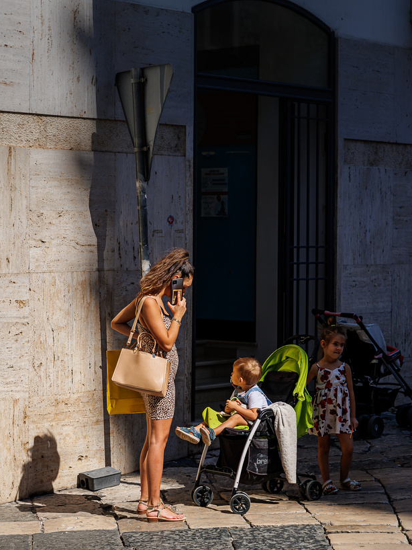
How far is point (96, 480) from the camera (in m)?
6.822
